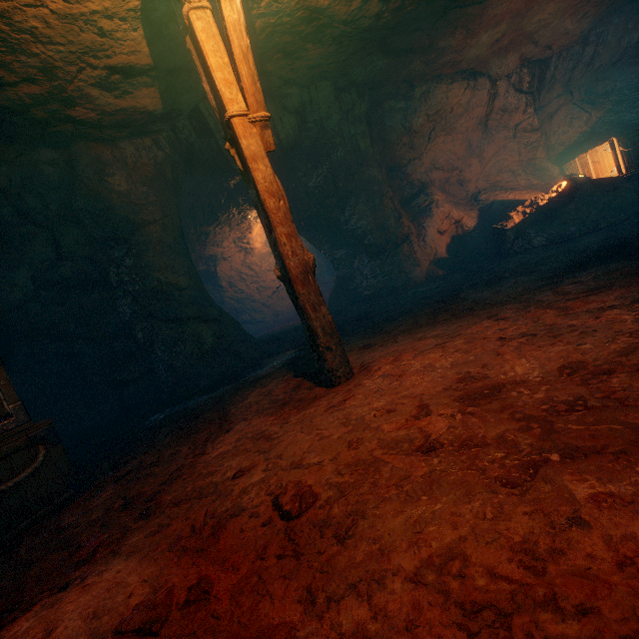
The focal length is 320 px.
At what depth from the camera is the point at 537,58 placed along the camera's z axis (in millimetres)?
9266

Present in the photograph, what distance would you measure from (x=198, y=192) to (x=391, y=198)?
18.6ft

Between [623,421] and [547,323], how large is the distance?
1.60m

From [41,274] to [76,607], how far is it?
6596 millimetres

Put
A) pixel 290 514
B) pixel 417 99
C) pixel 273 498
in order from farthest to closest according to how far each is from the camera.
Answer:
pixel 417 99 → pixel 273 498 → pixel 290 514

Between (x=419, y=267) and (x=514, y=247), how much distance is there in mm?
2458

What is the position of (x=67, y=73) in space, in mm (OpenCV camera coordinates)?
(-3218, -3141, 4078)

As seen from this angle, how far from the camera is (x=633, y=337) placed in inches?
78.6

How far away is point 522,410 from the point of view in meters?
1.70

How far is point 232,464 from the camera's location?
2463 mm

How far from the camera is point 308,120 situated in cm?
767

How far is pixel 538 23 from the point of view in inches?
309

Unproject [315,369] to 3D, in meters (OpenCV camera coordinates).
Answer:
(-0.06, 0.69, 4.40)

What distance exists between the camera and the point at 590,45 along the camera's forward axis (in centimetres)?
920

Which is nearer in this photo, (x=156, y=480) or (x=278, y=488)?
(x=278, y=488)

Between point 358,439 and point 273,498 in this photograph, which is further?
point 358,439

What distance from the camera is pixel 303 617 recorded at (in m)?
1.10

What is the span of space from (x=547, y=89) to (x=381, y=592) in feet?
46.2

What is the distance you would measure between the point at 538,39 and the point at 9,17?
11.3m

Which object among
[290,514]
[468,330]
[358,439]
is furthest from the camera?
[468,330]

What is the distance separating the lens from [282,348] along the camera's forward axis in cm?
737

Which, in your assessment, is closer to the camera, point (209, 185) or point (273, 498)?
point (273, 498)

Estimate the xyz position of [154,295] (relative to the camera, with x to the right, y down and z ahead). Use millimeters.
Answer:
(-3309, -490, 6398)
